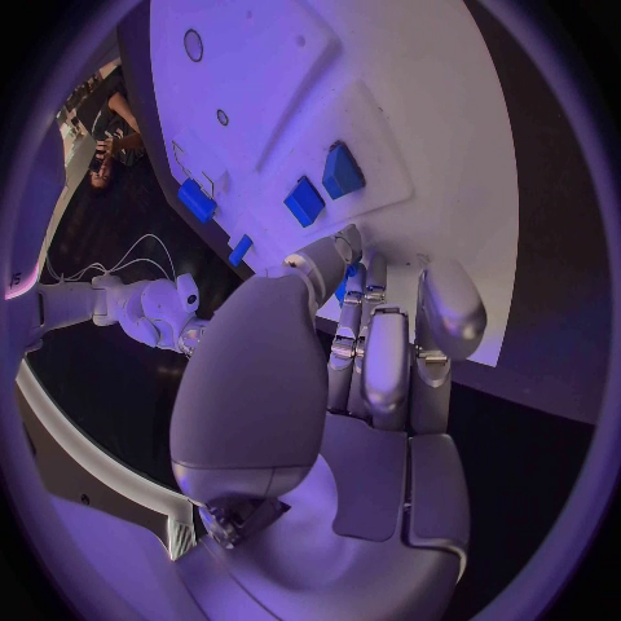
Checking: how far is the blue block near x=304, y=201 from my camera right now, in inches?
about 4.3 in
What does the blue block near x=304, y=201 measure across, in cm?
about 2.0 cm
